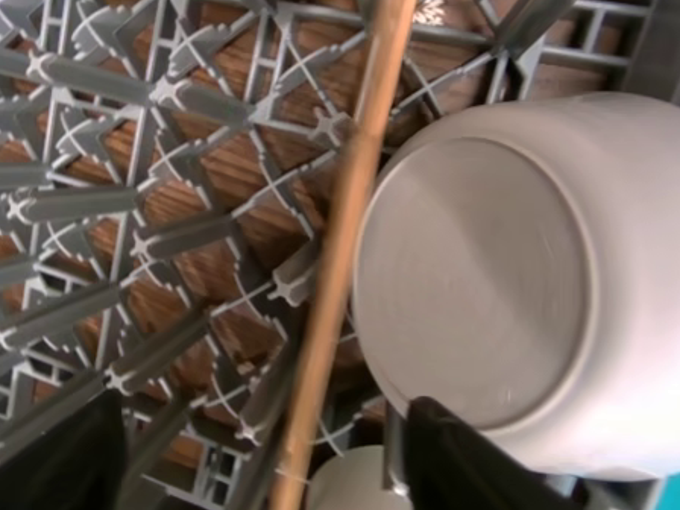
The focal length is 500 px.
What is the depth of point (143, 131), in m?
0.246
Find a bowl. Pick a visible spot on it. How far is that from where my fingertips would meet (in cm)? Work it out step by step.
Where the fingertips would meet: at (263, 417), depth ~ 9.5 cm
Bowl: at (525, 273), depth ~ 11.5 cm
Ahead = object depth - fingertip depth = 11.5 - 9.5 = 2.0 cm
Right of the fingertips ~ 6.1 cm
Down from the fingertips ~ -2.6 cm
Total distance = sqrt(ahead**2 + right**2 + down**2) = sqrt(2.0**2 + 6.1**2 + (-2.6)**2) = 6.9 cm
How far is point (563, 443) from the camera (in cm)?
11.2
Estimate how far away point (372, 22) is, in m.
0.208
